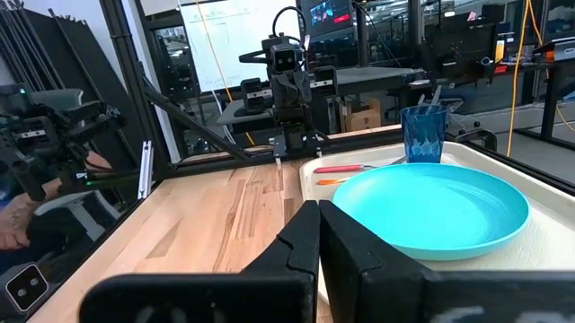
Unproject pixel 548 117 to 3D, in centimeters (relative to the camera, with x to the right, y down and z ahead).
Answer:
(250.7, -42.6, 283.9)

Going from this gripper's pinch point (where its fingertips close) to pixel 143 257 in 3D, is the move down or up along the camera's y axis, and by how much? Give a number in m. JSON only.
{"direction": "down", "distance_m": 0.127}

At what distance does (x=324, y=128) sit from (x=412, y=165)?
64.7cm

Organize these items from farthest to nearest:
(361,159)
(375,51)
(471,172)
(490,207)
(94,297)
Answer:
1. (375,51)
2. (361,159)
3. (471,172)
4. (490,207)
5. (94,297)

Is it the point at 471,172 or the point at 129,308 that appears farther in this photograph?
the point at 471,172

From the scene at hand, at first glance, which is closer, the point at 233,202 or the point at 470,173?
the point at 470,173

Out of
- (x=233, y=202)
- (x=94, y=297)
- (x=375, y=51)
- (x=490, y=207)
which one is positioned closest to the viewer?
(x=94, y=297)

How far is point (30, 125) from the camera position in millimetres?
677

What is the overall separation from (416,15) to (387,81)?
2687 millimetres

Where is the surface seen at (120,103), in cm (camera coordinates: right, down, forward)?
(-171.2, -56.9, 285.0)

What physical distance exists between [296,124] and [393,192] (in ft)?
1.093

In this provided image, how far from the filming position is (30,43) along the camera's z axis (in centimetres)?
220.4

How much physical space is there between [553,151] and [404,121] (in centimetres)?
295.4

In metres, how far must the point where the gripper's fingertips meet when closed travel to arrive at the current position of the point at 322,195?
0.439

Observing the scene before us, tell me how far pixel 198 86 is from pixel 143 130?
8.219 feet

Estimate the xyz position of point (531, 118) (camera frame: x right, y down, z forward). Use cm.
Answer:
(267.7, -47.7, 325.0)

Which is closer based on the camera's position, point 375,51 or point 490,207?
point 490,207

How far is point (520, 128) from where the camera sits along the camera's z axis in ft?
10.578

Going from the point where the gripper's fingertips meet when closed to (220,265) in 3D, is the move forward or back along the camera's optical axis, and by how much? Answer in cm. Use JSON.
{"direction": "forward", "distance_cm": 28.6}

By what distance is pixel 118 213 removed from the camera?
634 mm

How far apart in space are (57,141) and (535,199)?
3.277 feet

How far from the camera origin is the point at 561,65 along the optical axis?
2377 mm

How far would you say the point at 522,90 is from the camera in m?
3.365

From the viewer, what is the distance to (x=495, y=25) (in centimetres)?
214.5

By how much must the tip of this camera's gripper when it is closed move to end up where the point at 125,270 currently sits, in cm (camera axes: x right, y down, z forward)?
(-25.2, 13.8, 30.3)

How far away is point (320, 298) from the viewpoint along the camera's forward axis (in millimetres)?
314

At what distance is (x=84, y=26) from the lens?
8.729 ft
